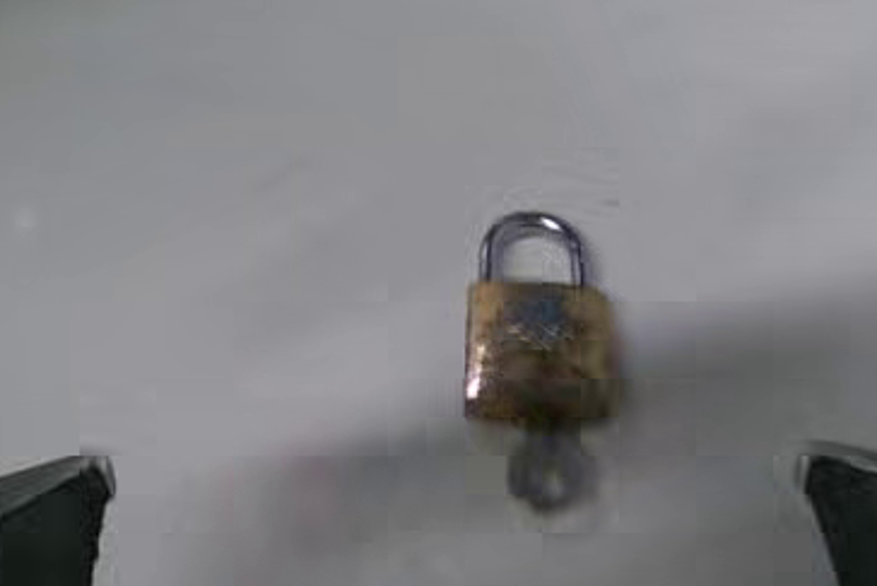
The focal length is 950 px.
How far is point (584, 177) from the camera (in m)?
0.18
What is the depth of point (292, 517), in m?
0.15
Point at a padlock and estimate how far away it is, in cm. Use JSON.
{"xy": [540, 367], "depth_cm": 15.1}
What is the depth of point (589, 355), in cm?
15.3
